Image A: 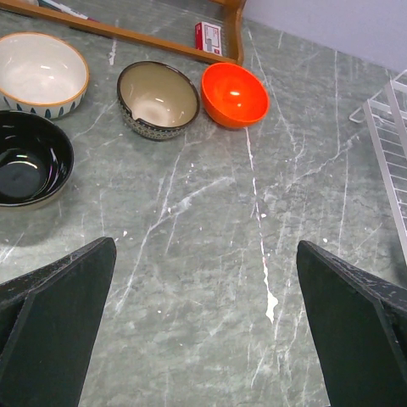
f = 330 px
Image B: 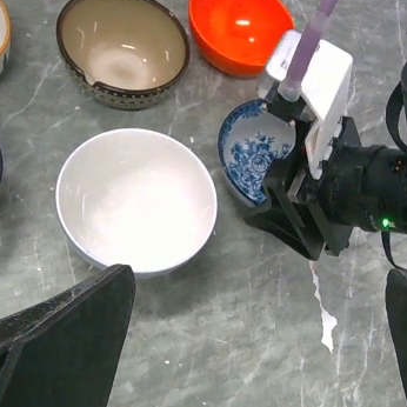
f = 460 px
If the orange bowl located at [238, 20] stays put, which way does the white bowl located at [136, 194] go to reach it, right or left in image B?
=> right
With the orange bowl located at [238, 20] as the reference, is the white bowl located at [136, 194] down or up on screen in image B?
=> down
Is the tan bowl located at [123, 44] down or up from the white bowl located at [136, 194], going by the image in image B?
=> up
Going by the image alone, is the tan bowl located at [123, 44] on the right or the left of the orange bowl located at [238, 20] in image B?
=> left
